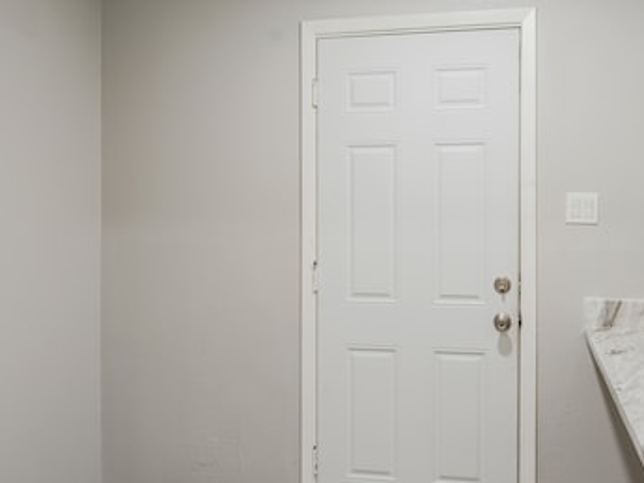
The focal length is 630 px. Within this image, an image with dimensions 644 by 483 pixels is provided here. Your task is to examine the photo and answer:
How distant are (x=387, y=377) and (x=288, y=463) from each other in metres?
0.58

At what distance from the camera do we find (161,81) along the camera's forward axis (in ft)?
9.56

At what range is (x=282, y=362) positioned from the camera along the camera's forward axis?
2748 millimetres

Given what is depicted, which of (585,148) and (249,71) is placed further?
(249,71)

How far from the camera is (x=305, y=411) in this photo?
8.87 feet

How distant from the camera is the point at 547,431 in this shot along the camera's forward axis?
239 centimetres

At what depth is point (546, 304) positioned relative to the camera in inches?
94.2

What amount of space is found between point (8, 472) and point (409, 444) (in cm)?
151

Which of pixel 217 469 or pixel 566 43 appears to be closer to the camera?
pixel 566 43

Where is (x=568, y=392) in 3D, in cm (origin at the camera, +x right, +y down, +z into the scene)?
(97, 60, 237)

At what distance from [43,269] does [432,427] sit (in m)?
1.68

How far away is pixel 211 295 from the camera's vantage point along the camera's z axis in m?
2.85

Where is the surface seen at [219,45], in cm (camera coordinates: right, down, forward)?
(-43, -85, 283)

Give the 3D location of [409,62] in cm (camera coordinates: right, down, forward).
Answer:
(36, -73, 256)

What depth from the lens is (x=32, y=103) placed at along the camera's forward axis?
104 inches

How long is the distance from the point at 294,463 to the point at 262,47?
5.85ft

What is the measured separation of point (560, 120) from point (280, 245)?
4.15 feet

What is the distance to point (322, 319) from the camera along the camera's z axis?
270 cm

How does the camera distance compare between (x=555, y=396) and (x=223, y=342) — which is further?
(x=223, y=342)

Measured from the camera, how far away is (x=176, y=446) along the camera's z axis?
114 inches

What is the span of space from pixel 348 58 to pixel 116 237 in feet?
4.29
